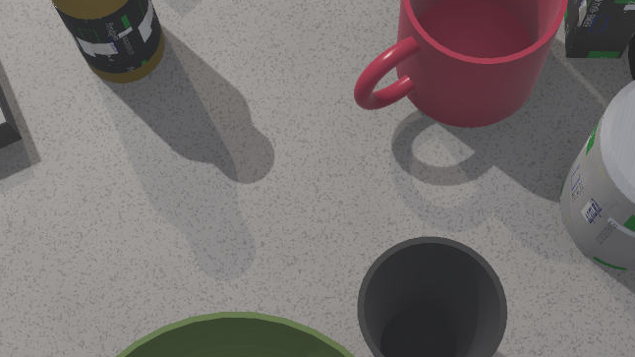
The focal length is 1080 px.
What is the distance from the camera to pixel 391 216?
60.9 cm

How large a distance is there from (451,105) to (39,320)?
0.257 m

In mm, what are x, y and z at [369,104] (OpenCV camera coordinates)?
(28, -40, 585)

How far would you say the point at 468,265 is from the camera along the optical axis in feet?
1.649

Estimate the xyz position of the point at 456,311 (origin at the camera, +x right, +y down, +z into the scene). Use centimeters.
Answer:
(7.2, 6.8, 56.2)

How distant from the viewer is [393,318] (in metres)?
0.588

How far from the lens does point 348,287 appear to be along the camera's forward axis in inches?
23.53

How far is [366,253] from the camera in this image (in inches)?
23.76

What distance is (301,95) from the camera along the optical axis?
63.3cm

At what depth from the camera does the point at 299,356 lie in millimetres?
551

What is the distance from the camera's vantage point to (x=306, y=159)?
0.621 meters

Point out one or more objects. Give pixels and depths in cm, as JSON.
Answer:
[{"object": "cup", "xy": [432, 312], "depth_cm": 58.8}, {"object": "mug", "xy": [472, 16], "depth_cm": 64.1}]
